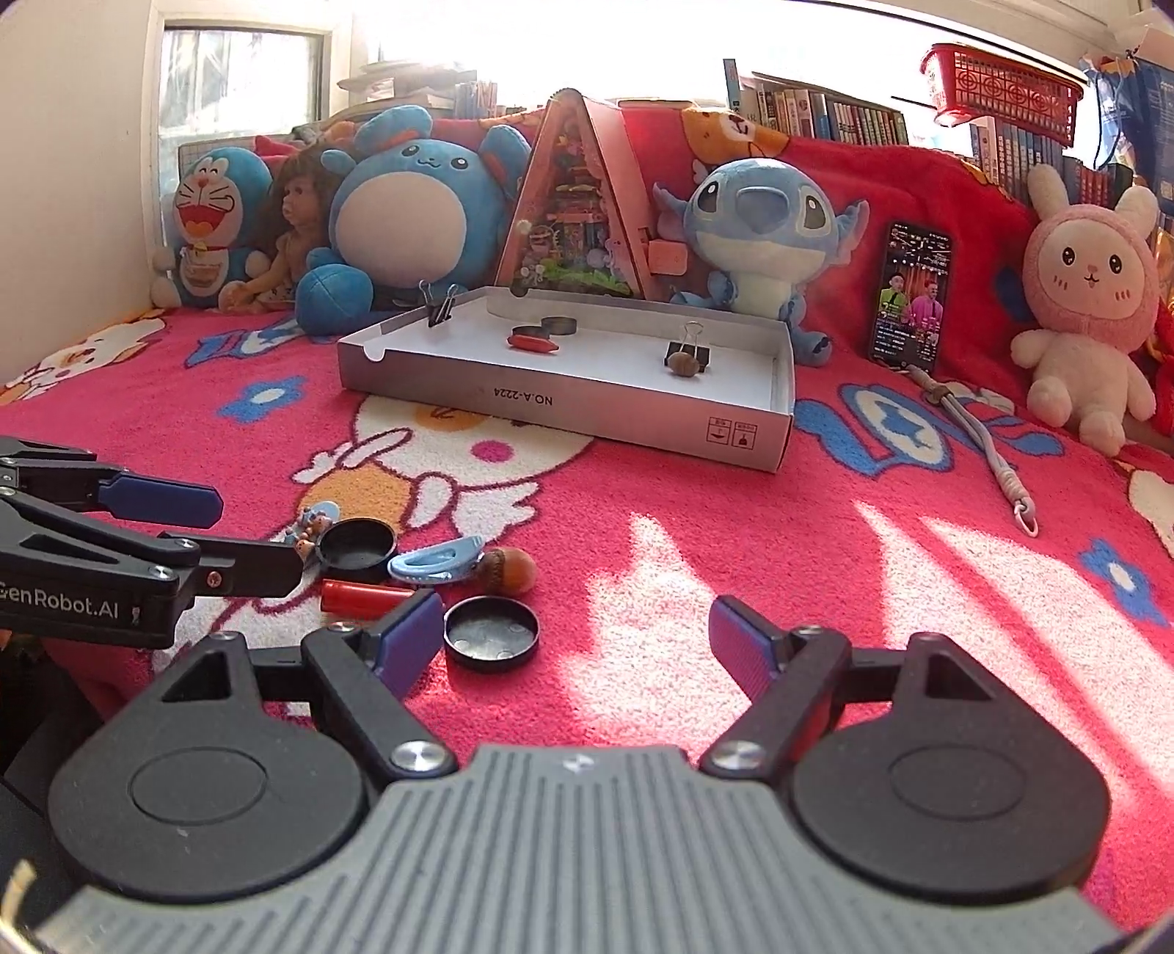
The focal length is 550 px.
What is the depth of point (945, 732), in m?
0.052
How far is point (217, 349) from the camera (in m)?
0.459
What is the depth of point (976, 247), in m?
0.444
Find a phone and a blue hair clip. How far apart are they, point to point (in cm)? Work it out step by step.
Phone: at (915, 276), depth ≈ 47.0 cm
Blue hair clip: at (450, 561), depth ≈ 20.2 cm
Difference across the image ≈ 46.4 cm
Depth difference = 47.0 − 20.2 = 26.8 cm
Straight-line distance = √(difference across the image² + depth difference²) = √(46.4² + 26.8²) = 53.6 cm
